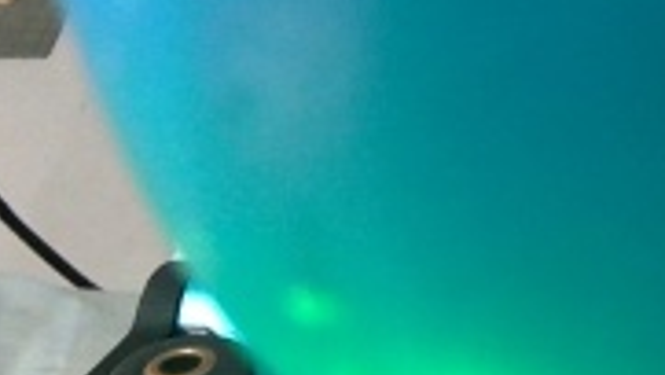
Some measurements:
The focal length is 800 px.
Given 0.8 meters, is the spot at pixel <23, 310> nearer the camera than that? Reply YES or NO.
YES.
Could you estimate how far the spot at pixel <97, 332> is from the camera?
Approximately 0.419 meters.
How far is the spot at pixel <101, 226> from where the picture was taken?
Approximately 1.128 meters.
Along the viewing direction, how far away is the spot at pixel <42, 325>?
Approximately 0.427 meters.
